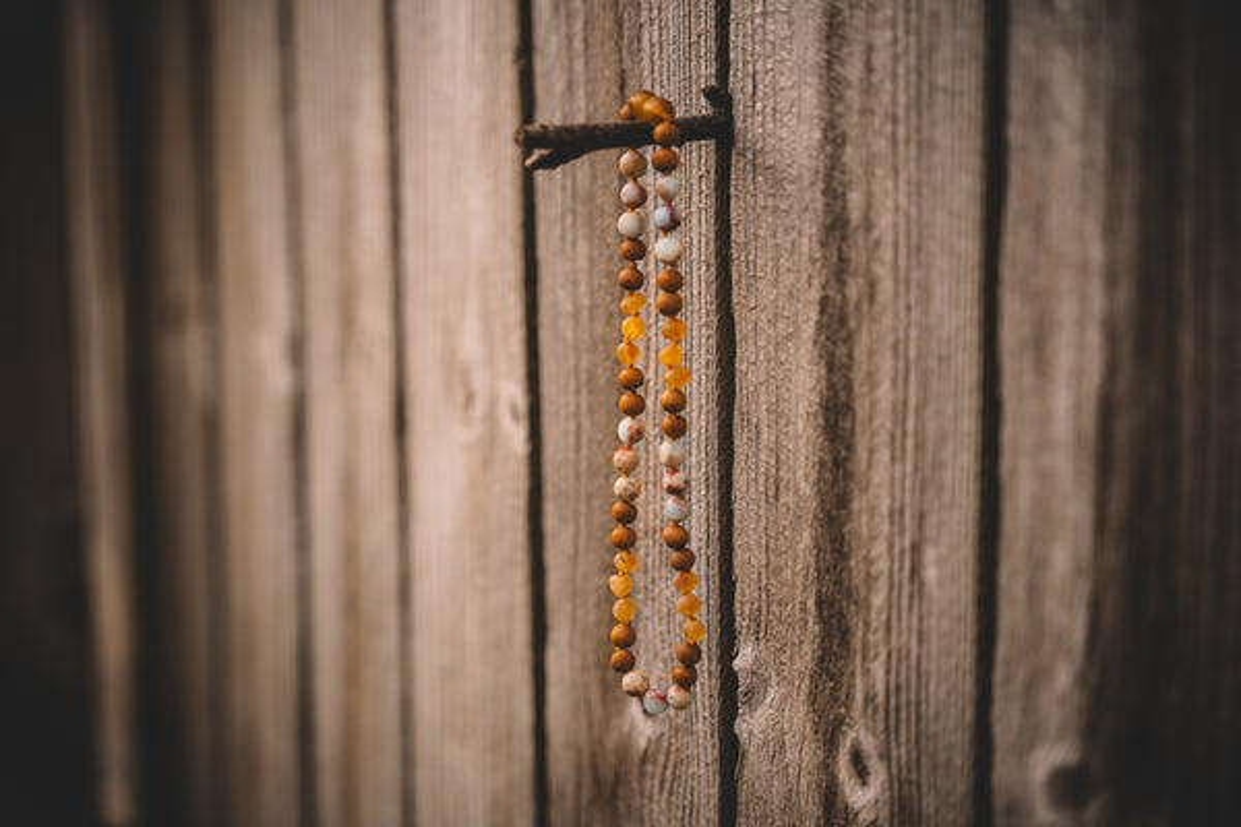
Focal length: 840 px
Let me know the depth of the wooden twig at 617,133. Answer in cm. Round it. 23 centimeters
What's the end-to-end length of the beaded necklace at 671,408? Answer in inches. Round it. 7 inches
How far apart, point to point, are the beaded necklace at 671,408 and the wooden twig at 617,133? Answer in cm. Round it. 8 centimeters
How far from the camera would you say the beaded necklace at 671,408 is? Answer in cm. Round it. 24 centimeters
